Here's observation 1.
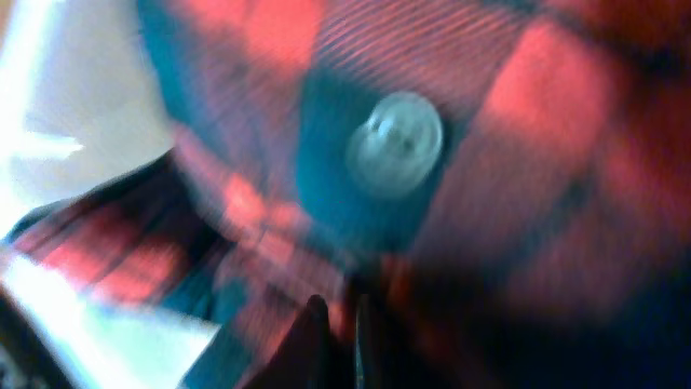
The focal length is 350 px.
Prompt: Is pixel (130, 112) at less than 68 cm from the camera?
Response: Yep.

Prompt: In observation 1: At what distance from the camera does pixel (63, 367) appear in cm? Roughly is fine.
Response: Around 33 cm.

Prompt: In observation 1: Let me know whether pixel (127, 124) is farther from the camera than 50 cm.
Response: Nope.

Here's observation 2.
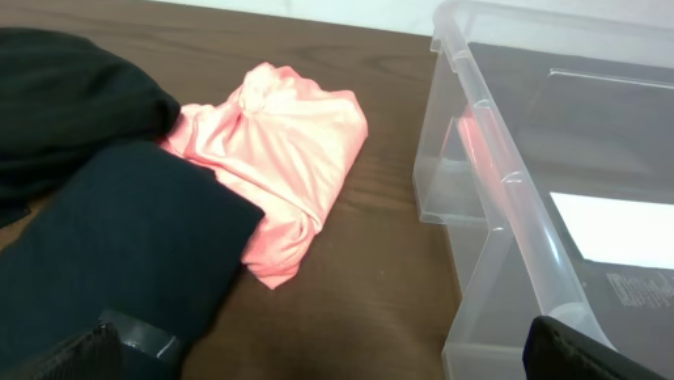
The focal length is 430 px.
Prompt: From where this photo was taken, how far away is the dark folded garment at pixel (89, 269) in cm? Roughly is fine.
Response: Around 21 cm.

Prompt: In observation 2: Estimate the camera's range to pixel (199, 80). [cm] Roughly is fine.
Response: Around 43 cm.

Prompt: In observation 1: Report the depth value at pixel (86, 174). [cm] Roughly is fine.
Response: Around 31 cm.

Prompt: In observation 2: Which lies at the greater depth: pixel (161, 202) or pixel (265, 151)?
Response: Pixel (265, 151).

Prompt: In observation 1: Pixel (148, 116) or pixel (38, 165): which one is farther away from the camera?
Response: Pixel (38, 165).

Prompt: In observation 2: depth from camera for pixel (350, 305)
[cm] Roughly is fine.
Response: Around 26 cm.

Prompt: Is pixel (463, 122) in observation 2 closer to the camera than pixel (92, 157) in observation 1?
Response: Yep.

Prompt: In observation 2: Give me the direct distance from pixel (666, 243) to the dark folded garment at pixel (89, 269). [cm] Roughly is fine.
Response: Around 40 cm.

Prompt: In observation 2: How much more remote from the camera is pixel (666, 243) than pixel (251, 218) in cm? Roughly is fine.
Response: Around 9 cm.

